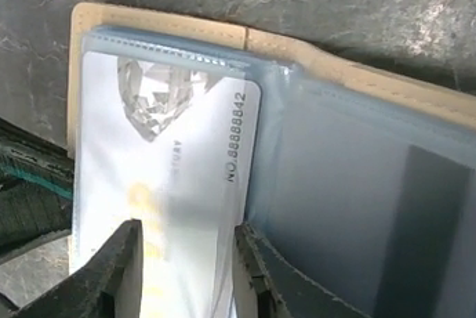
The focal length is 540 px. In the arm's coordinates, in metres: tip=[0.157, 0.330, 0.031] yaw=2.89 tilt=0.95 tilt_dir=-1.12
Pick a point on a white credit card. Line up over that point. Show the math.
White credit card: at (166, 133)
Spot straight below the gripper: (202, 228)
Error right in the picture ≈ -0.009 m
Error up in the picture ≈ 0.027 m
Picture right, in the arm's axes = (cos(yaw), sin(yaw)) = (cos(2.89), sin(2.89)) = (-0.969, 0.249)
Picture up, in the arm's axes = (-sin(yaw), cos(yaw)) = (-0.249, -0.969)
Move = error right * picture right + error up * picture up = -0.009 * (-0.969, 0.249) + 0.027 * (-0.249, -0.969) = (0.002, -0.028) m
New position = tip + move = (0.157, 0.330) + (0.002, -0.028) = (0.159, 0.302) m
Length of the move = sqrt(0.002^2 + (-0.028)^2) = 0.028 m
Lined up before moving (within 0.02 m)? 0.028 >= 0.02, so no
